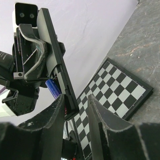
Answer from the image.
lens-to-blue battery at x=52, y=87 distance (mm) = 163
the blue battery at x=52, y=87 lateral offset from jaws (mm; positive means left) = +27
